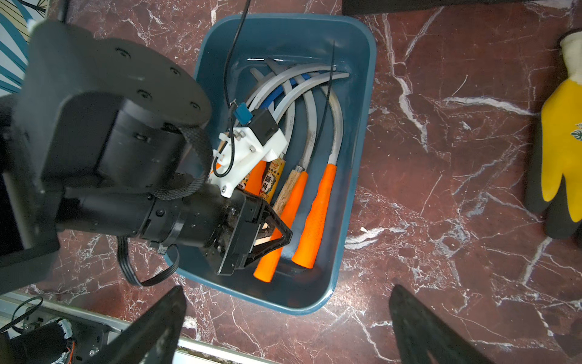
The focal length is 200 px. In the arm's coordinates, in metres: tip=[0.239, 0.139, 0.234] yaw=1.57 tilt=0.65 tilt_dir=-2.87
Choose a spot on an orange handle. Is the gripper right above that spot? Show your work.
Orange handle: pixel (306, 254)
Where the gripper would land: (315, 241)
Gap right in the picture ≈ -0.014 m
Gap up in the picture ≈ -0.018 m
Picture right, in the arm's axes = (cos(yaw), sin(yaw)) = (cos(1.57), sin(1.57)) = (0.001, 1.000)
Picture up, in the arm's axes = (-sin(yaw), cos(yaw)) = (-1.000, 0.001)
Move = gap right * picture right + gap up * picture up = -0.014 * (0.001, 1.000) + (-0.018) * (-1.000, 0.001) = (0.018, -0.014) m
Goal = tip + move = (0.239, 0.139) + (0.018, -0.014) = (0.257, 0.125) m
Length of the move = sqrt(0.018^2 + (-0.014)^2) = 0.023 m
Lined up (within 0.02 m)? 0.023 >= 0.02, so no
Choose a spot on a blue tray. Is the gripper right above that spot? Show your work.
Blue tray: pixel (294, 38)
Where the gripper would land: (315, 241)
Gap right in the picture ≈ -0.025 m
Gap up in the picture ≈ 0.281 m
Picture right, in the arm's axes = (cos(yaw), sin(yaw)) = (cos(1.57), sin(1.57)) = (0.001, 1.000)
Picture up, in the arm's axes = (-sin(yaw), cos(yaw)) = (-1.000, 0.001)
Move = gap right * picture right + gap up * picture up = -0.025 * (0.001, 1.000) + 0.281 * (-1.000, 0.001) = (-0.281, -0.025) m
Goal = tip + move = (0.239, 0.139) + (-0.281, -0.025) = (-0.042, 0.114) m
Length of the move = sqrt((-0.281)^2 + (-0.025)^2) = 0.282 m
Lined up (within 0.02 m)? 0.282 >= 0.02, so no
